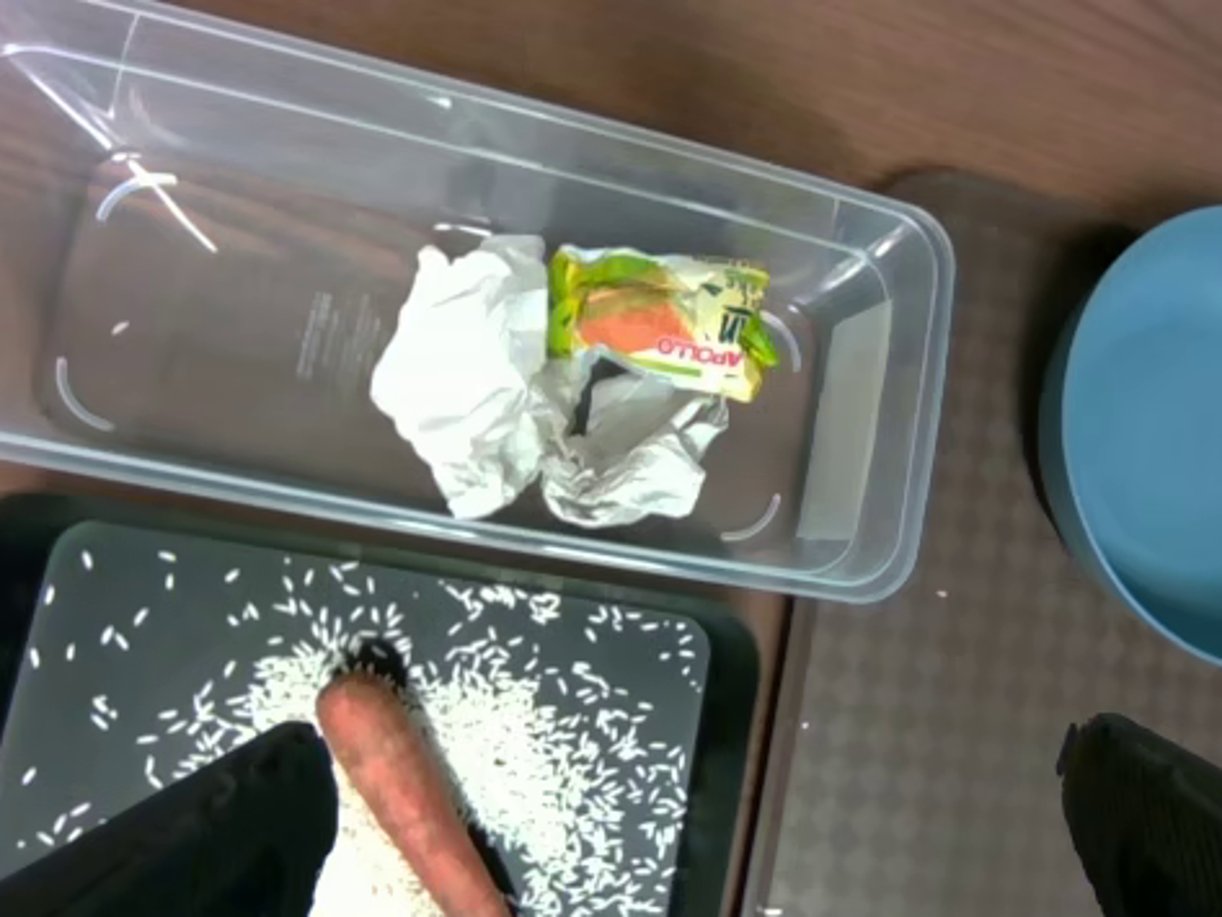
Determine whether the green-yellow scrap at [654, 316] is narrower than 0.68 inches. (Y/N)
N

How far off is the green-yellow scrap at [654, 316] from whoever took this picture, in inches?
11.9 inches

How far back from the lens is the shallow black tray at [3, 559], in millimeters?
290 millimeters

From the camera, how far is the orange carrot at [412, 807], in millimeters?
296 millimeters

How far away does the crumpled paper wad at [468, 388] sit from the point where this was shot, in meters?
0.301 meters

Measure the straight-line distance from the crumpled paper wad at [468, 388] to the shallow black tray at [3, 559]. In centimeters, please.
17.1 centimeters

